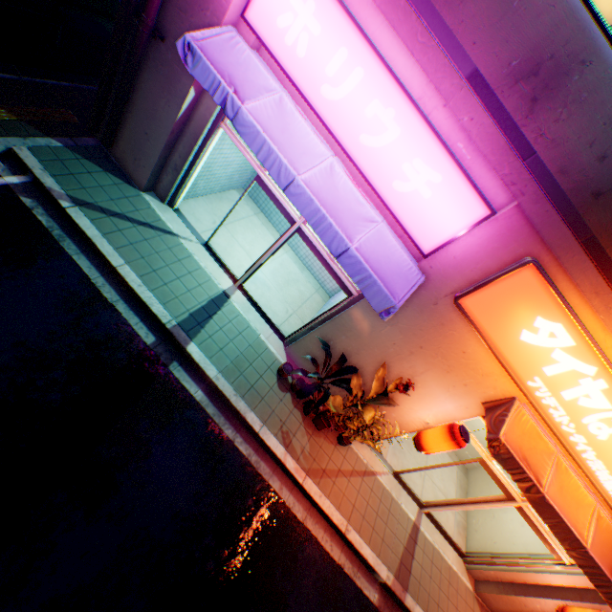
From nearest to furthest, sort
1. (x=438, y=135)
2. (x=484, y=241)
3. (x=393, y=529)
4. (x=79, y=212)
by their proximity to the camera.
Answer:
(x=438, y=135)
(x=484, y=241)
(x=79, y=212)
(x=393, y=529)

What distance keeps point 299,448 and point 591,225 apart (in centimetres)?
607

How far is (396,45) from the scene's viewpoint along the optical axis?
4285 millimetres

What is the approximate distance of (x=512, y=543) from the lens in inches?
308

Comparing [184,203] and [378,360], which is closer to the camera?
[378,360]

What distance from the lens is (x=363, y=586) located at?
243 inches

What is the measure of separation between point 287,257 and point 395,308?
5267mm

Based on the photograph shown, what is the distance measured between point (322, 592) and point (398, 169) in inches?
292

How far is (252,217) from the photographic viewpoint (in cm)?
924

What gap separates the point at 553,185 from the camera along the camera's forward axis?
12.5 ft

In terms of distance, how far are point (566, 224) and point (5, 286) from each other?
795 centimetres

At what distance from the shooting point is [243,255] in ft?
26.8

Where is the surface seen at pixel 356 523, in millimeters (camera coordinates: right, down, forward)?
(1070, 4635, 6520)

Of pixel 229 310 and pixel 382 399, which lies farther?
pixel 229 310

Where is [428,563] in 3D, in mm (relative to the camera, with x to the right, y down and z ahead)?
(2947, 6182, 7340)

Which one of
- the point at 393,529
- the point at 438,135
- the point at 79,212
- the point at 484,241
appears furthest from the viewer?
the point at 393,529

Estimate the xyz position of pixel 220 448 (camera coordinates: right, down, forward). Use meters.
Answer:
(-1.57, 2.62, 5.60)

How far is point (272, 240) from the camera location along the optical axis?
30.6ft

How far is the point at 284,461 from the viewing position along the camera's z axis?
609 cm

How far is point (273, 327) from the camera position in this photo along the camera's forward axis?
25.0ft

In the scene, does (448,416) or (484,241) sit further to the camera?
(448,416)

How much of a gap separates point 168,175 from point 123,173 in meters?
1.06

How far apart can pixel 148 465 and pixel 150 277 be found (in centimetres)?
336
